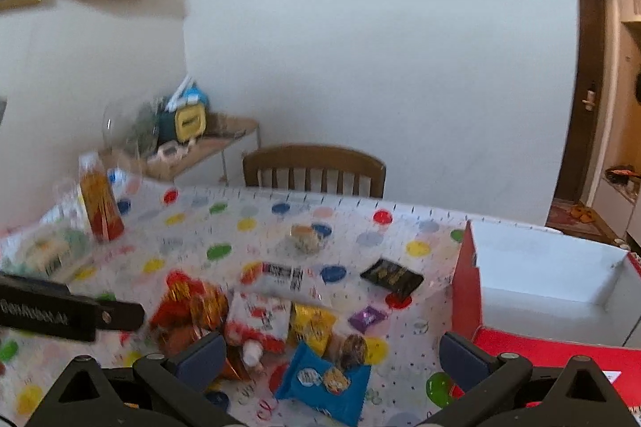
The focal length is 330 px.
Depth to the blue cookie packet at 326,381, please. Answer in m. Around 0.301 m.
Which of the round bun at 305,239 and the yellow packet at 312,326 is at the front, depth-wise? The yellow packet, I think.
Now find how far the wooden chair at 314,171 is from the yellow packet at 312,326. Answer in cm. Looks like 76.3 cm.
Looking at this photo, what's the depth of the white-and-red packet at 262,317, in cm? About 37.2 cm from the camera.
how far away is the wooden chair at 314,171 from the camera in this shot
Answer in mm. 1042 mm.
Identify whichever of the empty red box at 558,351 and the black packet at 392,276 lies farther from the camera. The black packet lies farther out.
